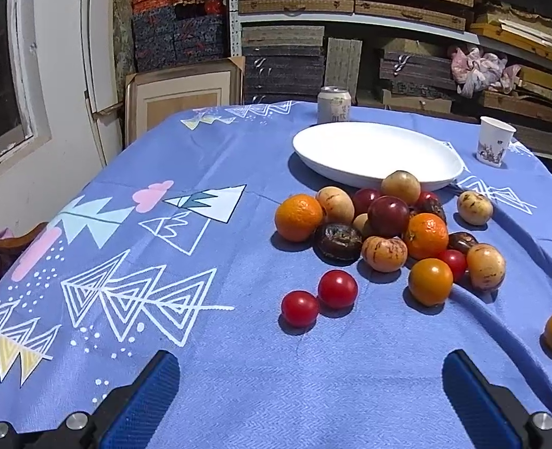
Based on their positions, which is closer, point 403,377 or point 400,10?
point 403,377

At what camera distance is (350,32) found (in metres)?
1.346

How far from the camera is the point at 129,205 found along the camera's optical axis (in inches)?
15.84

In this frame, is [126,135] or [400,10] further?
[126,135]

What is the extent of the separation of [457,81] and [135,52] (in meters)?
1.694

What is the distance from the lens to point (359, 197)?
12.90 inches

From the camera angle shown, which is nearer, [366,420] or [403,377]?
[366,420]

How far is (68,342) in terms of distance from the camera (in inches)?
8.45

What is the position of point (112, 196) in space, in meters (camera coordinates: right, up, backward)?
(-0.237, 0.046, -0.419)

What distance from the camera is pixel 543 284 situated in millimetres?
242

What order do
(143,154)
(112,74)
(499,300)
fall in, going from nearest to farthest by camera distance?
(499,300) → (143,154) → (112,74)

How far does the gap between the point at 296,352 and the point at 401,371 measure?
0.075 metres

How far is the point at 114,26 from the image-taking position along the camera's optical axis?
1304 mm

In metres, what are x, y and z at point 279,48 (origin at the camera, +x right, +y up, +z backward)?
(-0.003, 0.857, -1.390)

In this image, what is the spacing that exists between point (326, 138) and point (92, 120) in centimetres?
137.8

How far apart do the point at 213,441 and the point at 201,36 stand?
1736 millimetres

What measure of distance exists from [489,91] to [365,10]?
2.225ft

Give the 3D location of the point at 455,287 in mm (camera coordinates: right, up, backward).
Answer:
(153, -51, -239)

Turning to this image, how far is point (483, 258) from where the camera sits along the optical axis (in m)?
0.231

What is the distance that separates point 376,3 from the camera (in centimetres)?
116.0

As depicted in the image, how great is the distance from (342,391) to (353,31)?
1.611 metres

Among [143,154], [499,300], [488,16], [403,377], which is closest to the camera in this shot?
[403,377]

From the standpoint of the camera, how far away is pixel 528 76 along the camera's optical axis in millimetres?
1070
